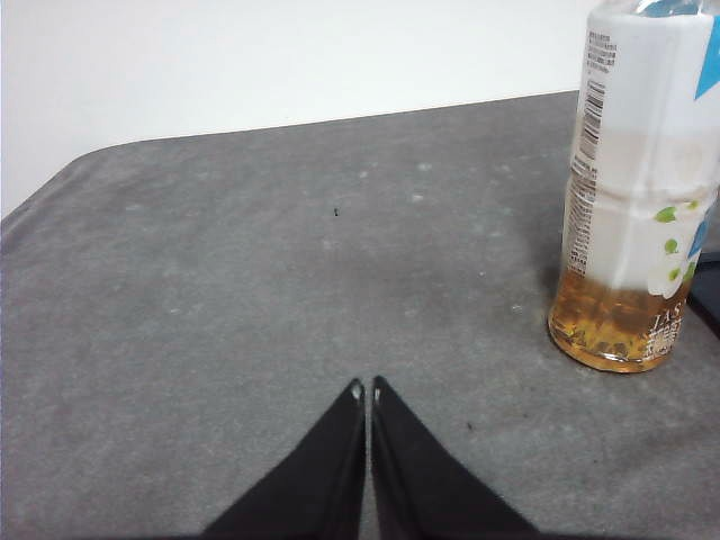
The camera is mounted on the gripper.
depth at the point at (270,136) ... 64.6cm.
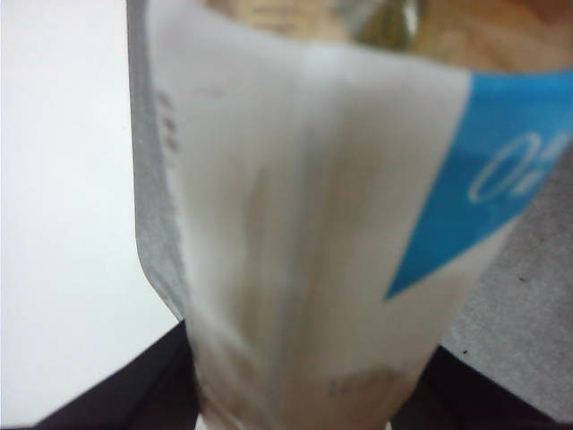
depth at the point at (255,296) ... 7.8cm.
